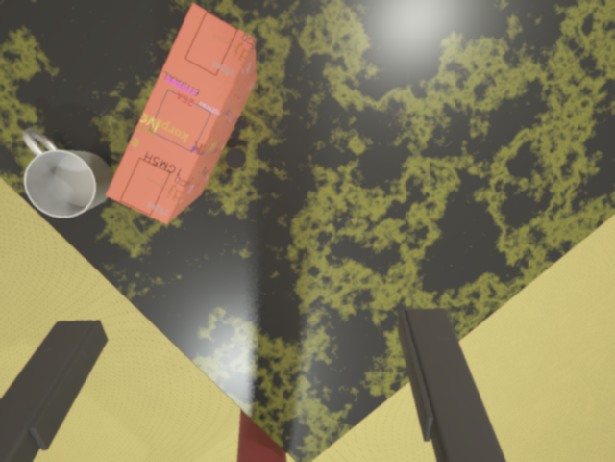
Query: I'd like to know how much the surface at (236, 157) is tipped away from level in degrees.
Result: 0 deg
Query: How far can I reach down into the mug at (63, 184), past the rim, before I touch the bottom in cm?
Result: 7 cm
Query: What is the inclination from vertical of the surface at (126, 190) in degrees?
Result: 90 deg
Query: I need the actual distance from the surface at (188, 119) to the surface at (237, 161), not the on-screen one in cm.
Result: 22 cm
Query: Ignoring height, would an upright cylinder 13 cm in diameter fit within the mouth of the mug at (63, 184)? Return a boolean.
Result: false
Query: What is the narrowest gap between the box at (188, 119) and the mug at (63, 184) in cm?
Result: 7 cm
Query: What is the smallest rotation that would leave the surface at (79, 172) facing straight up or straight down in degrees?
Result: 0 deg
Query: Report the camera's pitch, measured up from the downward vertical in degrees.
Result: 13 deg
